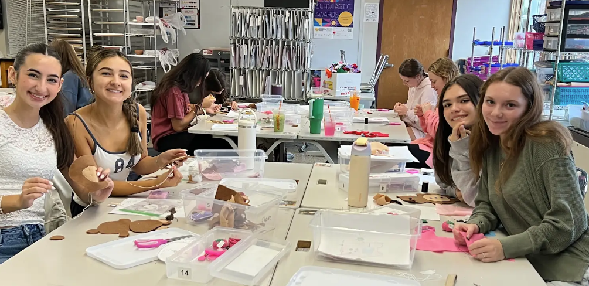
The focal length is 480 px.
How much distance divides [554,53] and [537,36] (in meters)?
0.53

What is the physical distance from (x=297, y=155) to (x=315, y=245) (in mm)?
4310

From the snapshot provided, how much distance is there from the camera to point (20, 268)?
4.19 ft

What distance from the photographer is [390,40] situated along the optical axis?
678 cm

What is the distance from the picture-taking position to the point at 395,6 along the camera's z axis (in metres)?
6.69

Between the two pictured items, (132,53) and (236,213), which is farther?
(132,53)

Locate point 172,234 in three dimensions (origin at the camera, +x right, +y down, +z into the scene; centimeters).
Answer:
(-39, 29, 153)

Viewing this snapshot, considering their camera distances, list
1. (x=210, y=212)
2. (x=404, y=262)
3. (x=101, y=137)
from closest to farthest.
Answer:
(x=404, y=262) → (x=210, y=212) → (x=101, y=137)

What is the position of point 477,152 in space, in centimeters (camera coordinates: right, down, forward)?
(67, 4, 175)

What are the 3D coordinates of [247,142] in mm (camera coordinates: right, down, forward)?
(-233, -4, 2361)

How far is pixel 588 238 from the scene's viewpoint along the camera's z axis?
1.50 meters

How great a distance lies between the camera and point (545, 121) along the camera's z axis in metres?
1.58

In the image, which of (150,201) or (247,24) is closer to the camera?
(150,201)

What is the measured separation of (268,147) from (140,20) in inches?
122

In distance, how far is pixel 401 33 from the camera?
676 cm

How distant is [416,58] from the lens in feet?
22.2

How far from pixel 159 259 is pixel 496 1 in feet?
20.9

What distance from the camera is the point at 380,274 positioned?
1282 millimetres

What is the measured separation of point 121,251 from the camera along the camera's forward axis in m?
1.40

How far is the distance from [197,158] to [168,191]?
20 centimetres

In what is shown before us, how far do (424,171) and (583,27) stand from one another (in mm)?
2082

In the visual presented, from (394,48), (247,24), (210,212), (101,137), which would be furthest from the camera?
(394,48)

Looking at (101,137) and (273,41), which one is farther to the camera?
(273,41)
